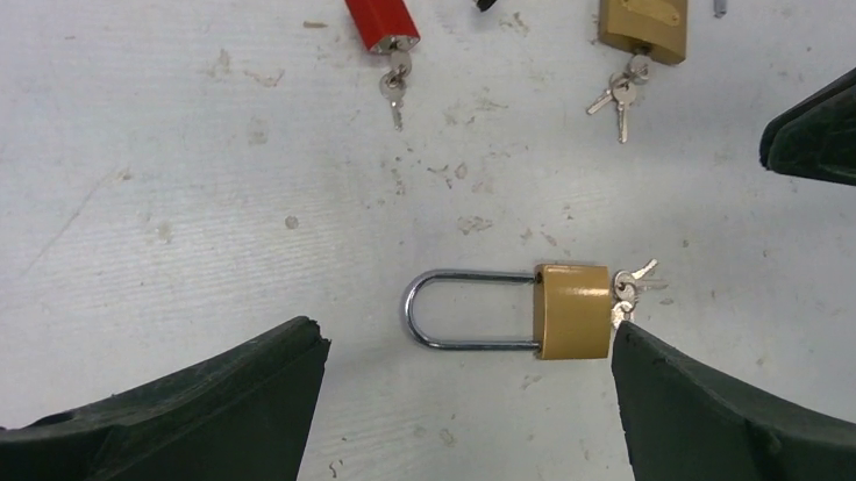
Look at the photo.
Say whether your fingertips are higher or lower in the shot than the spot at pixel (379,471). higher
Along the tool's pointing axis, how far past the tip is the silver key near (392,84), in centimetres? 18.1 cm
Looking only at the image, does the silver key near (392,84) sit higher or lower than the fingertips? higher
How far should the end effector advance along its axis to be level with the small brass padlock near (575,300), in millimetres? 95 mm
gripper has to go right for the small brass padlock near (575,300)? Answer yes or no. yes
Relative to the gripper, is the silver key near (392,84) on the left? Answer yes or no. yes
